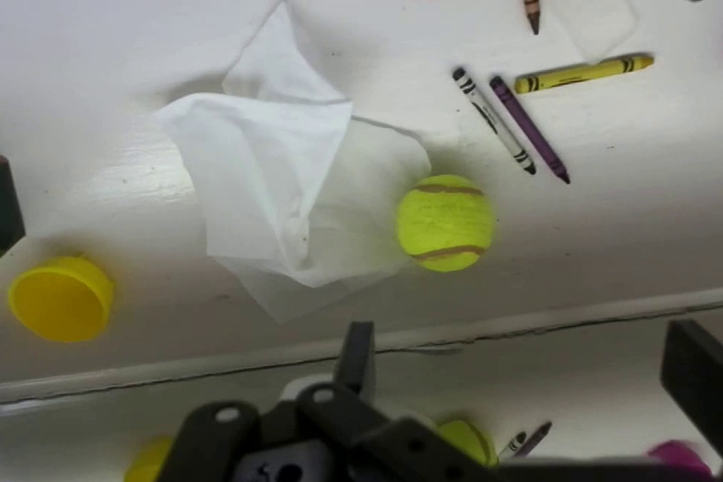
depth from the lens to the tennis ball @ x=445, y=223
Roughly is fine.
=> 33 cm
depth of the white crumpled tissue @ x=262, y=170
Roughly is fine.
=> 36 cm
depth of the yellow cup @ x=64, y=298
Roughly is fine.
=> 38 cm
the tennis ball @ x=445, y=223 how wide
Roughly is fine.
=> 6 cm
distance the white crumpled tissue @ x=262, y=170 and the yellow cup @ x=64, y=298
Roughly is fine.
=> 17 cm
